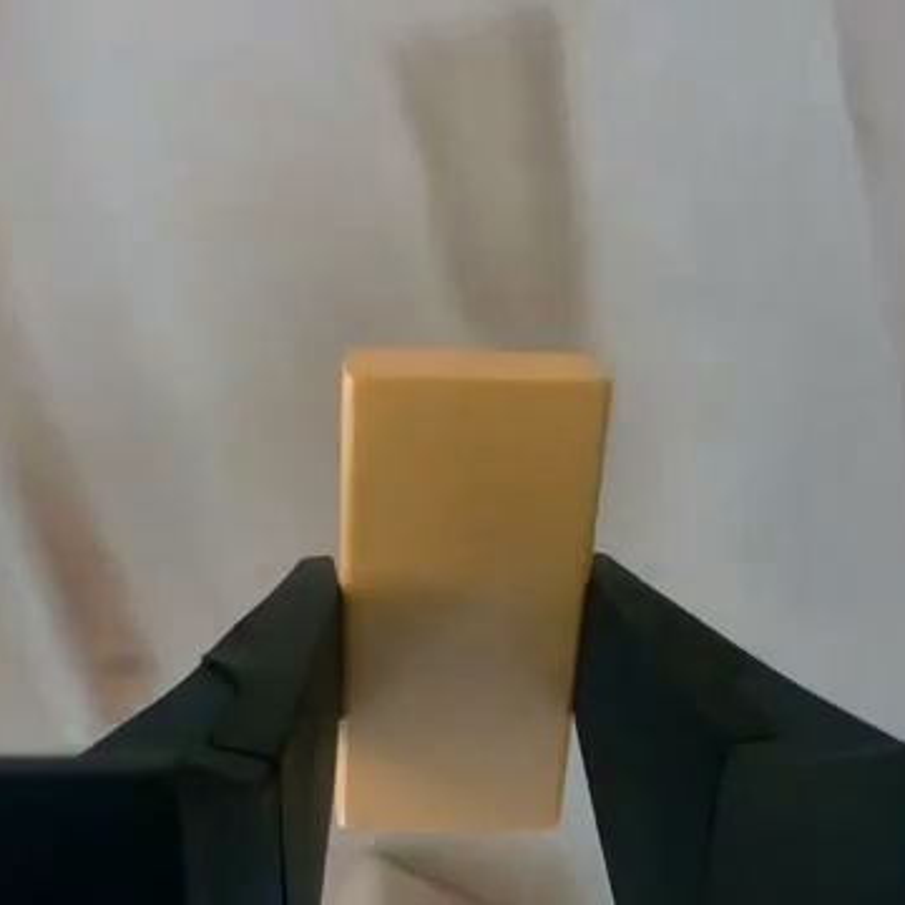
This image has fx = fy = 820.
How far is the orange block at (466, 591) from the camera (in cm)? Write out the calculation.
True size ~ 2.8 cm
Opposite edges: (342, 588), (583, 595)
Apparent size = sqrt((583 - 342)**2 + (595 - 588)**2) = 241 px
Depth = focal length * true size / apparent size = 820 * 2.8 / 241 = 9.5 cm
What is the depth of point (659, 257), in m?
0.154
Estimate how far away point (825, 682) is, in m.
0.168
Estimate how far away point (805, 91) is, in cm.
15.0
